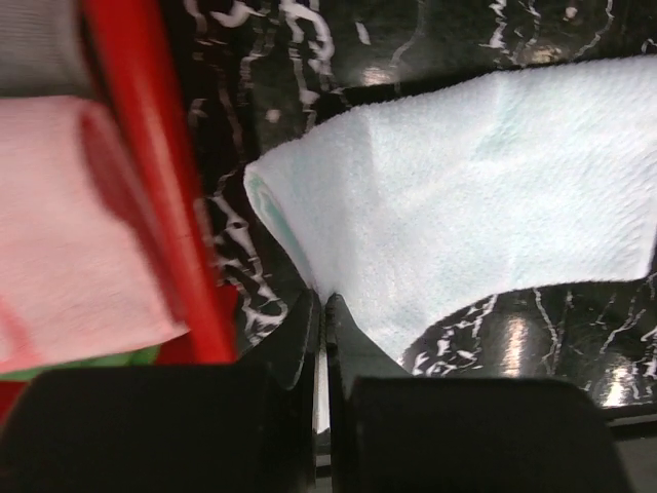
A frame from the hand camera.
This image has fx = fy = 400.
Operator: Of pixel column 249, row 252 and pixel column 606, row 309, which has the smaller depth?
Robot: Pixel column 249, row 252.
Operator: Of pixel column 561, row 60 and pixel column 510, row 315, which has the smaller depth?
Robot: Pixel column 561, row 60.
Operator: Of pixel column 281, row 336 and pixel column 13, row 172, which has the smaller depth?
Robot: Pixel column 281, row 336.
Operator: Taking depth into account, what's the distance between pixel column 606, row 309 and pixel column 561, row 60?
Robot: 17.6 cm.
